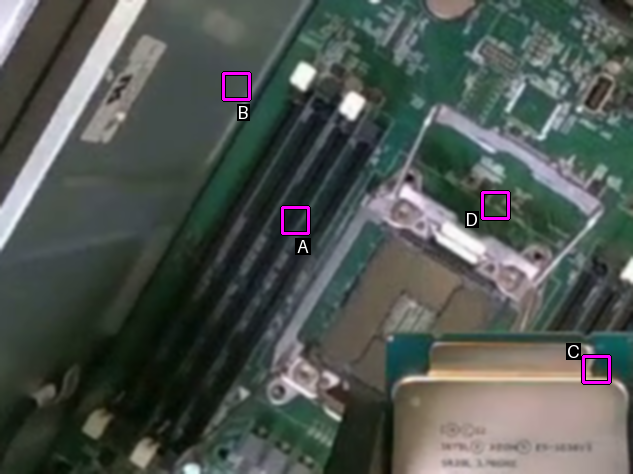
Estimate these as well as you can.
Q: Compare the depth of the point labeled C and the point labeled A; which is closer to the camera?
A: the point labeled C
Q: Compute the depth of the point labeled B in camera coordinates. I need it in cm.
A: 30.4 cm
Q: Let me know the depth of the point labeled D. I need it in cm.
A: 31.2 cm
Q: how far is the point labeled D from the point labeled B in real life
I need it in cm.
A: 10.2 cm
